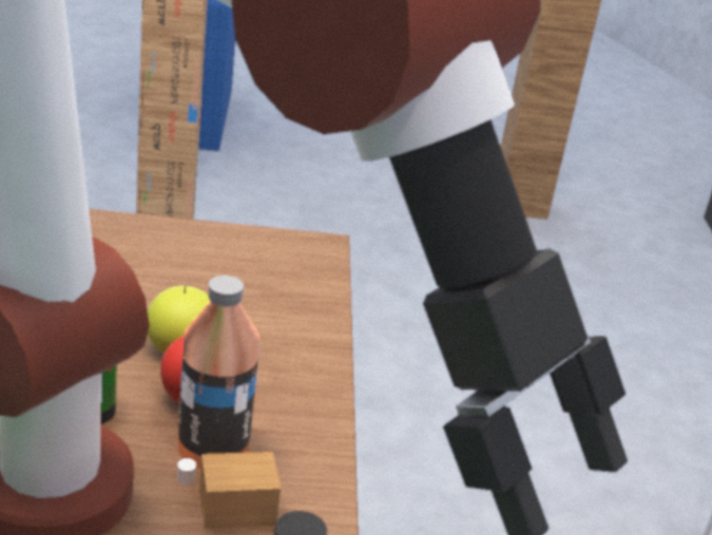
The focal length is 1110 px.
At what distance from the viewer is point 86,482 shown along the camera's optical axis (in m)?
0.934

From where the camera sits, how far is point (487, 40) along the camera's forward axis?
54.1 cm

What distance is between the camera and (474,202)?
21.52 inches

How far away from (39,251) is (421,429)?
1804 millimetres

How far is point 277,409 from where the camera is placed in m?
1.111

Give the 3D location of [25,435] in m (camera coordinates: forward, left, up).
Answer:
(0.884, 0.265, -0.134)

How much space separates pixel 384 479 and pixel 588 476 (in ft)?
1.524

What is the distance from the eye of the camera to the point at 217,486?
0.942 m

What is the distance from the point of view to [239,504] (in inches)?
37.43

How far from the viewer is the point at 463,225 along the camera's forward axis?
1.801ft

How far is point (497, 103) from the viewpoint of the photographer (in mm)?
537

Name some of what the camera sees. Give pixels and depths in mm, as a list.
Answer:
- block (239, 489): 943 mm
- cap (300, 534): 949 mm

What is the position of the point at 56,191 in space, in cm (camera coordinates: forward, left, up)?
(79.8, 21.7, 5.5)
